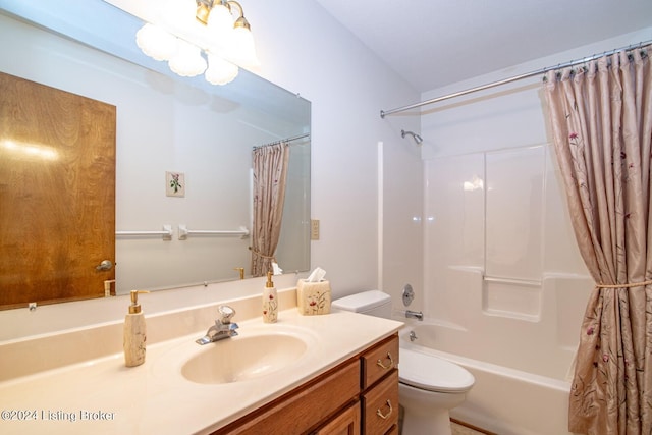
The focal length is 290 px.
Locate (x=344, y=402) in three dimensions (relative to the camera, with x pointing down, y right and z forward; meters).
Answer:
(0.54, 0.05, 0.85)

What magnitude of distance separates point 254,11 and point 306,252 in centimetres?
109

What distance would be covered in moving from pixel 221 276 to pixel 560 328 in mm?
2256

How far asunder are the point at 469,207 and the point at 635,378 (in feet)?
4.44

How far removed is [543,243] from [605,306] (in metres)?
0.66

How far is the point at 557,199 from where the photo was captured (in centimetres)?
205

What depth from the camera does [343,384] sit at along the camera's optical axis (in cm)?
85

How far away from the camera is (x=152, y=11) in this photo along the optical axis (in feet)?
3.11

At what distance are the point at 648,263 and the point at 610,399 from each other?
0.69 meters

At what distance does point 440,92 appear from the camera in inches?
99.4

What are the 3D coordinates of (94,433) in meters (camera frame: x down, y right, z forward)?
(0.37, -0.40, 0.51)

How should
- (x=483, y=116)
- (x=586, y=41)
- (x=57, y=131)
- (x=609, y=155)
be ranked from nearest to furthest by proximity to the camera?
1. (x=57, y=131)
2. (x=609, y=155)
3. (x=586, y=41)
4. (x=483, y=116)

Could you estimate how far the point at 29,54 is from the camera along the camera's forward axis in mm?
741

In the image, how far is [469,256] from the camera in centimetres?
239

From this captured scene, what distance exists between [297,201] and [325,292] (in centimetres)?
47

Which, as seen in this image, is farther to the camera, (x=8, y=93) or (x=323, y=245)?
(x=323, y=245)

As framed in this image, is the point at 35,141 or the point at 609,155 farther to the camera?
the point at 609,155

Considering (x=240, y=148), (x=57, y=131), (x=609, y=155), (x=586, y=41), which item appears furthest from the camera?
(x=586, y=41)

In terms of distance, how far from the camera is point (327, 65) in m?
1.60

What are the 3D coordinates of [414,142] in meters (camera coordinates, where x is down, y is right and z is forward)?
(-0.64, 0.75, 2.50)

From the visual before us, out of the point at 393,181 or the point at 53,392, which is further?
the point at 393,181

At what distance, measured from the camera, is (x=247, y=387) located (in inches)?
26.0

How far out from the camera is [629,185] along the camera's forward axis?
1507 millimetres
